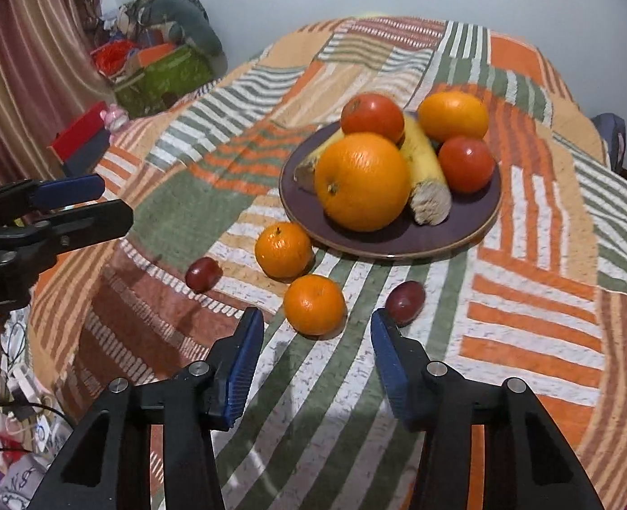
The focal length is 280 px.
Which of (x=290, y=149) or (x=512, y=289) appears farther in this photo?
(x=290, y=149)

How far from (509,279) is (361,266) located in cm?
10.5

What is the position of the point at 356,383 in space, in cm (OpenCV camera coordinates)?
(2.3, 6.8, 13.6)

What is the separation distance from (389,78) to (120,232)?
387mm

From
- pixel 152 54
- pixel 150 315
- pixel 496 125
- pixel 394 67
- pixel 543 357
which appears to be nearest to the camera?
pixel 543 357

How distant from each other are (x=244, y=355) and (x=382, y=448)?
0.277 feet

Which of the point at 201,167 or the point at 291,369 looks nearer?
the point at 291,369

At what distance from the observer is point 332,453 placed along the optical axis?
108 mm

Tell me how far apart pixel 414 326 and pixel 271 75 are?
470 mm

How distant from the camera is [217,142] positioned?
0.314m

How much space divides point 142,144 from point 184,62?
1296mm

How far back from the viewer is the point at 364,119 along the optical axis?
0.185 meters

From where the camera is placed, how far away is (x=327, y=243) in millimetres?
188

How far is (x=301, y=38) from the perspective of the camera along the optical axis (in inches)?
17.20

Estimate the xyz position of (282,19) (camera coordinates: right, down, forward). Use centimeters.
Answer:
(-15.9, -117.7, 102.4)

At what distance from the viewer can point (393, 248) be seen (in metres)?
0.178

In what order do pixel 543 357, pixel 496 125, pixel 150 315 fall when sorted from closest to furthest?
pixel 543 357 → pixel 150 315 → pixel 496 125

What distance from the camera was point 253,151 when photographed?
30.3 centimetres

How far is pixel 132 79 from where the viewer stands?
1021 mm

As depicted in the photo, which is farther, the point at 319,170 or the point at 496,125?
the point at 496,125

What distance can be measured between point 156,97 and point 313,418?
5.126 feet

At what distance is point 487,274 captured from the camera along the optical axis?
159mm

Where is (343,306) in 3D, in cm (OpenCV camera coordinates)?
(1.6, 2.8, 15.2)
